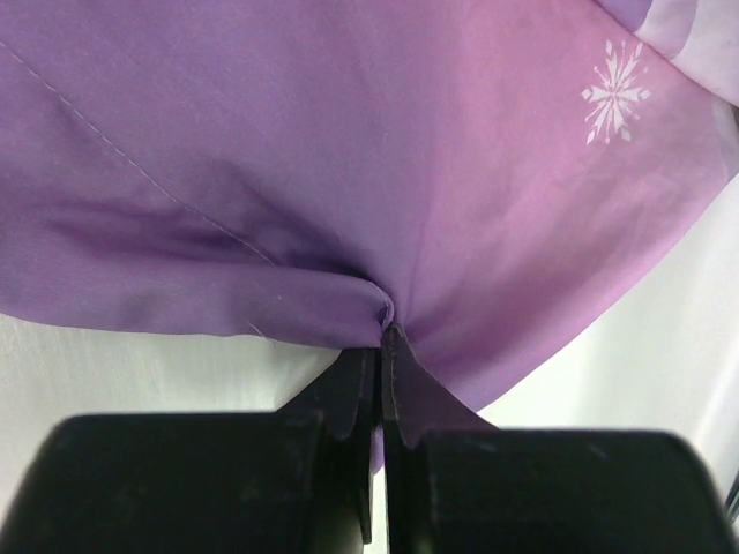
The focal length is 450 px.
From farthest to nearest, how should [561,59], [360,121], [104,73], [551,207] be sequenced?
[551,207] > [561,59] > [360,121] > [104,73]

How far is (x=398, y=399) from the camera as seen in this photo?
8.5 cm

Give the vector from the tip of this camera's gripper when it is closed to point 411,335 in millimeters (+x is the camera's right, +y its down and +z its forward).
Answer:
(11, 0, 2)

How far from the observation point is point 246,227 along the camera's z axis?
11.7 centimetres

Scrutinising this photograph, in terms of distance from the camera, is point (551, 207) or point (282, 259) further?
point (551, 207)

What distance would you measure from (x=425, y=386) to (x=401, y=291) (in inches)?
2.02

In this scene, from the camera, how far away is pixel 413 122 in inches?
4.92

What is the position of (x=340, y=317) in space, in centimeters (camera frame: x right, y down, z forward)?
(-1.0, 1.2, 13.0)

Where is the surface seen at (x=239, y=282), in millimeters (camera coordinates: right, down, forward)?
(-35, 1, 116)

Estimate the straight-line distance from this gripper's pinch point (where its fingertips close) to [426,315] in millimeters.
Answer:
18

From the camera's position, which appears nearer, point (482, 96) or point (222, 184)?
point (222, 184)

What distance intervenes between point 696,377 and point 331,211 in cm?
25.6

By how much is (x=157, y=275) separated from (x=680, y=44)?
178 mm

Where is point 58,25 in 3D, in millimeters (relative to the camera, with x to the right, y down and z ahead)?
(-61, -49, 86)

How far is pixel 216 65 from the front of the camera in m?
0.10

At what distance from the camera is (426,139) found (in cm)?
12.9

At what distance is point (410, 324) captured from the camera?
0.491 feet

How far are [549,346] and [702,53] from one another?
11.5 cm

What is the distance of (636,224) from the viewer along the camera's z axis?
6.81 inches

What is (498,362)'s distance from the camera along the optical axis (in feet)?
0.55

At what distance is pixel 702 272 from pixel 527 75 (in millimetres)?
152

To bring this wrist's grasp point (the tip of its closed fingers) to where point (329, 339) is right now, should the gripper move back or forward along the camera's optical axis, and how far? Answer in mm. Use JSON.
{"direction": "back", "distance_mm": 20}

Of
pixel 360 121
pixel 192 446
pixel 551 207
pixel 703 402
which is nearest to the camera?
pixel 192 446

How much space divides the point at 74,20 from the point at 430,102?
83 millimetres

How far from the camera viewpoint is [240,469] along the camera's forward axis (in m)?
0.03

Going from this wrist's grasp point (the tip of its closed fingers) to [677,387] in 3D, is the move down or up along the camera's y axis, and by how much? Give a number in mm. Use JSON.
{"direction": "down", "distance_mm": 44}
